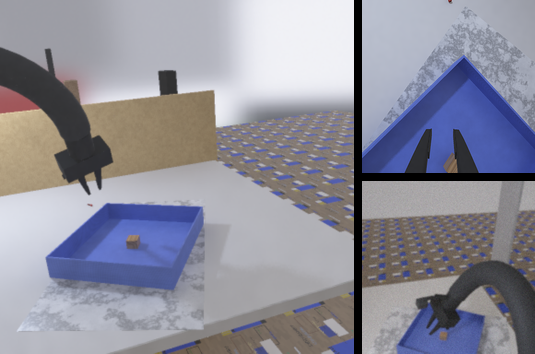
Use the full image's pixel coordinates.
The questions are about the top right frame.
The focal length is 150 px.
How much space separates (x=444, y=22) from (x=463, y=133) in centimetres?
24.5

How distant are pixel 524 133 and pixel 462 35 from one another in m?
0.26

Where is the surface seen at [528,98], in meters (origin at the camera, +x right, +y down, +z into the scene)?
(0.194, 0.029, 0.379)

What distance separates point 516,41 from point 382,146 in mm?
383

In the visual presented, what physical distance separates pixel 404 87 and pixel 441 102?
82mm

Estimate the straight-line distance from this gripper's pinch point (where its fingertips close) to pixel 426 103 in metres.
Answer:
0.14

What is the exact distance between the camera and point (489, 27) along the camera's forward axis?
367 mm

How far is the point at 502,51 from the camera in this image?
14.60 inches

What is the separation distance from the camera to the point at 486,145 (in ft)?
1.10

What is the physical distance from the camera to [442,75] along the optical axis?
0.27 m

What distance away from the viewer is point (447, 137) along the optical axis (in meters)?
0.31

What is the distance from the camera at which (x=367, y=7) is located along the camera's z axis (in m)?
0.29

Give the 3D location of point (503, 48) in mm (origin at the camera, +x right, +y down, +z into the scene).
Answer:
(131, -90, 372)

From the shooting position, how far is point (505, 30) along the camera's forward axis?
0.38 metres

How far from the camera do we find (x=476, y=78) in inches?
12.30

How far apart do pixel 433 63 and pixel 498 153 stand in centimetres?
24.4

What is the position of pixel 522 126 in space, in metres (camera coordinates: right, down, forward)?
(0.153, 0.082, 0.321)

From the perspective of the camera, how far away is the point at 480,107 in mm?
339

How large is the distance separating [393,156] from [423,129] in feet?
0.24
